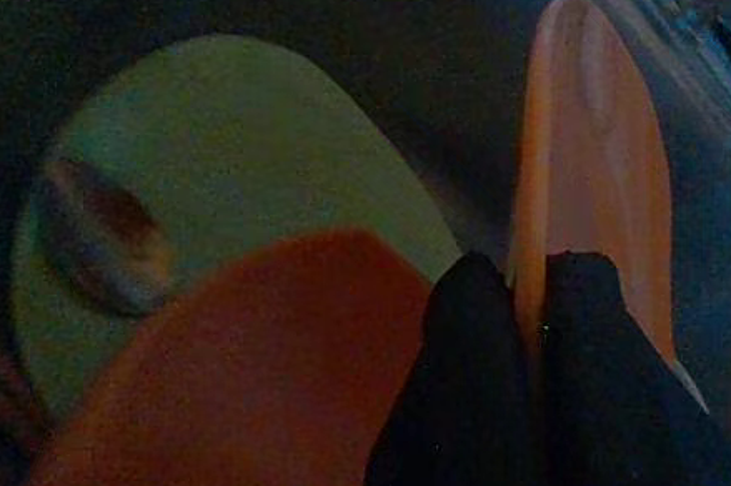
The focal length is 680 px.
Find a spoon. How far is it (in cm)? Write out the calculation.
Location: (102, 240)
Edges: (66, 275), (137, 198)
Span in pixels = √((137 − 66)² + (275 − 198)²) = 105 px
Physical span ≈ 3.7 cm
Depth = focal length × physical span ÷ span in pixels = 680 × 3.7 ÷ 105 = 24.0 cm
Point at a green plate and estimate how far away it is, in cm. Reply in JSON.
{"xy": [243, 148], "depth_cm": 28.3}
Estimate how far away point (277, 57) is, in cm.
29.9
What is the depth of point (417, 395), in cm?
7.0
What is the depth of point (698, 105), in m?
0.349
